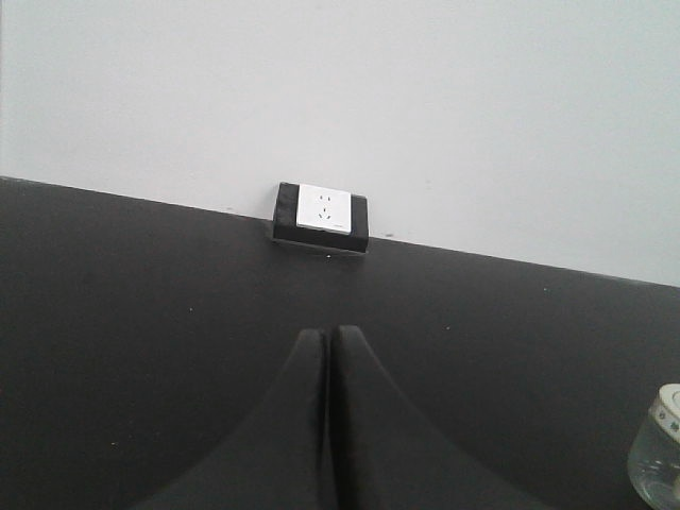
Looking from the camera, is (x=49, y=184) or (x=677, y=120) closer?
(x=49, y=184)

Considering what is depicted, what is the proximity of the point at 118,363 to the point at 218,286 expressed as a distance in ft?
0.59

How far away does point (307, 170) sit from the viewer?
84.8cm

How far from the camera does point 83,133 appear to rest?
793mm

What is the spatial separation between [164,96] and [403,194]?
0.41m

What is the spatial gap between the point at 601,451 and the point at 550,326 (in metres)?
0.25

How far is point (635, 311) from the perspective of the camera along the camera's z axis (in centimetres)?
80.6

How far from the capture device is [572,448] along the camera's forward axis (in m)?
0.44

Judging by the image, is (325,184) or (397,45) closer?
(397,45)

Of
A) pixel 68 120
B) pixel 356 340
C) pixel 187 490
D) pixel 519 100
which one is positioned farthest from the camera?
pixel 519 100

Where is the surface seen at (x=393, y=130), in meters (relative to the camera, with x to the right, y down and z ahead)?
(0.105, -0.160, 0.838)

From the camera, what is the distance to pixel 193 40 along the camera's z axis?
2.508 ft

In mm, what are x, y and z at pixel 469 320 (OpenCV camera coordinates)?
(174, 111, 649)

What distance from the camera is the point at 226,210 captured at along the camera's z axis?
2.807 ft

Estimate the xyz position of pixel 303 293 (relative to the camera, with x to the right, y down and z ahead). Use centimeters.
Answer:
(-2.9, 7.6, 62.3)

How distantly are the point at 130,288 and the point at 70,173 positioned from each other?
354mm

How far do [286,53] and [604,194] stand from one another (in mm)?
589

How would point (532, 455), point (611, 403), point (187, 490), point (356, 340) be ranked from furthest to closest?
point (611, 403), point (532, 455), point (356, 340), point (187, 490)

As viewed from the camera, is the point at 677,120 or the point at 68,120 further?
the point at 677,120

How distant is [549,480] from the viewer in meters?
0.40

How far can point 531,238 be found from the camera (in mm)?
927

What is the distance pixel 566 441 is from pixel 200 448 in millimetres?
307

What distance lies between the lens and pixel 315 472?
6.8cm
